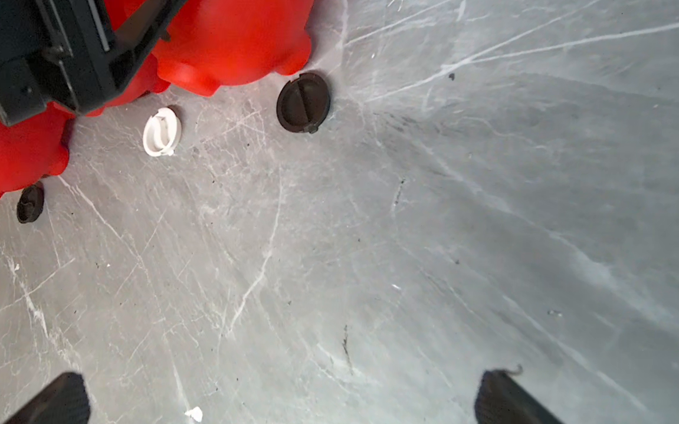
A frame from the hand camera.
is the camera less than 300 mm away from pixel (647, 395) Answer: yep
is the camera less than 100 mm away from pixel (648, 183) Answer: nope
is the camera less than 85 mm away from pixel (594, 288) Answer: nope
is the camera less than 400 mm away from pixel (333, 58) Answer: yep
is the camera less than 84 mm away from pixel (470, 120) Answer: nope
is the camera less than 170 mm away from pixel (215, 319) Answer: nope
